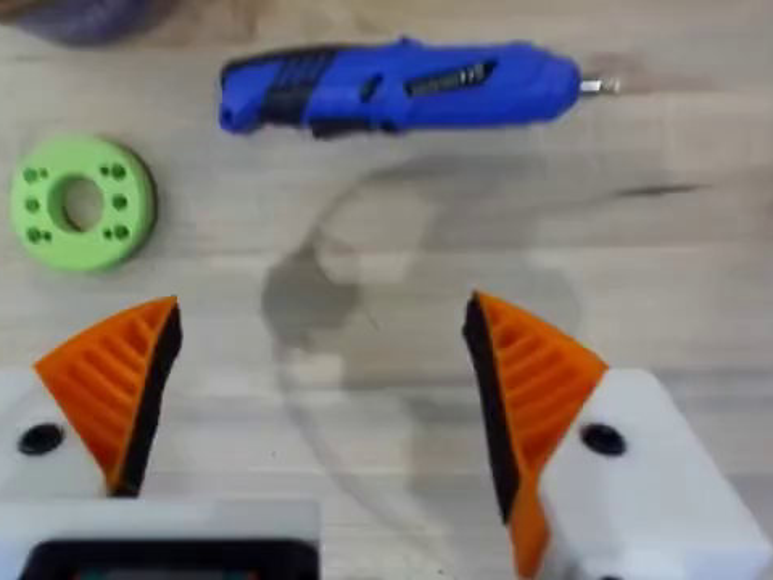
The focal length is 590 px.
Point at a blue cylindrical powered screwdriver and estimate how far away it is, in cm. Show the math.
Location: (405, 86)
Endpoints: (223, 97), (581, 74)
Size in the image = √((581 − 223)² + (97 − 74)²) = 359 px
Real size ≈ 19.9 cm
Depth = focal length × real size / size in the image = 590 × 19.9 / 359 = 32.7 cm
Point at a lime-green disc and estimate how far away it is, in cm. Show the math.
Location: (65, 160)
Endpoints: (12, 203), (153, 203)
Size in the image = 153 − 12 = 141 px
Real size ≈ 9.1 cm
Depth = focal length × real size / size in the image = 590 × 9.1 / 141 = 38.1 cm
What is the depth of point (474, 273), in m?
0.369
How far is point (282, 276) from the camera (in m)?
0.382
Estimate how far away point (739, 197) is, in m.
0.351
